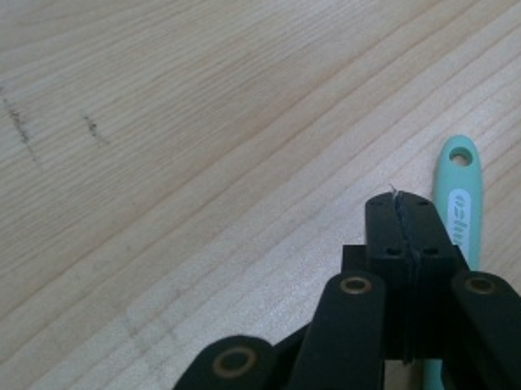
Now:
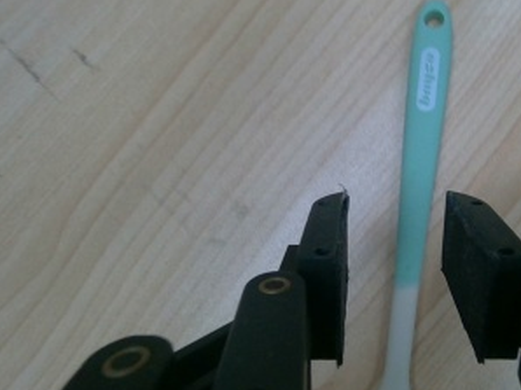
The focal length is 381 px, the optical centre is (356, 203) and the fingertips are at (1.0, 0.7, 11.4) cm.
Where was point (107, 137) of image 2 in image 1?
[88, 227]
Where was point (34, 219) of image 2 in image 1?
out of view
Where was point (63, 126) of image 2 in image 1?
[35, 202]
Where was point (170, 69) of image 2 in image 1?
[196, 160]
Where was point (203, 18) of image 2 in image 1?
[252, 112]
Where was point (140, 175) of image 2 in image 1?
[116, 288]
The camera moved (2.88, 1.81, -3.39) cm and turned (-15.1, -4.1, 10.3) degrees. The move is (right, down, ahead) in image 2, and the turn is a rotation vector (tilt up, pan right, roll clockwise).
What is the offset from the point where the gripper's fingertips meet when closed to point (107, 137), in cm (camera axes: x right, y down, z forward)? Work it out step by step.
Same point in image 1: (88, 227)
Lens distortion: small
Without the rotation = (88, 227) rotated by (15.1, 4.1, -10.3) degrees = (126, 171)
Disparity in y = 171 − 137 = 34 px
Pixels from centre = 171 − 203 = -32 px
Depth = (focal length × move down − pixels from centre × move ahead) ÷ disparity = (381 × 1.81 − (-32) × (-3.39)) ÷ 34 = (689.61 − 108.48) ÷ 34 = 581.13 ÷ 34 = 17.1 cm
Right of the camera = (x − centre x) × depth ÷ focal length = (107 − 356) × 17.1 ÷ 381 = -11.2 cm
Down from the camera = (y − centre y) × depth ÷ focal length = (137 − 203) × 17.1 ÷ 381 = -3.0 cm
Offset = (right, down, depth) − fingertips = (-11.2, -3.0, 17.1) − (1.0, 0.7, 11.4) = (-12.2, -3.7, 5.7) cm
If I closed now, would that point be between the fingertips? no
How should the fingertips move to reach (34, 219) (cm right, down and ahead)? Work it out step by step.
Same point in image 1: out of view, so can't triangulate
Estimated depth ≈ 16.3 cm
Right of the camera ≈ -14.0 cm
Down from the camera ≈ 0.7 cm
Offset = (right, down, depth) − fingertips = (-14.0, 0.7, 16.3) − (1.0, 0.7, 11.4) = (-15.0, 0.0, 4.9) cm
If I closed now, would that point be between the fingertips? no
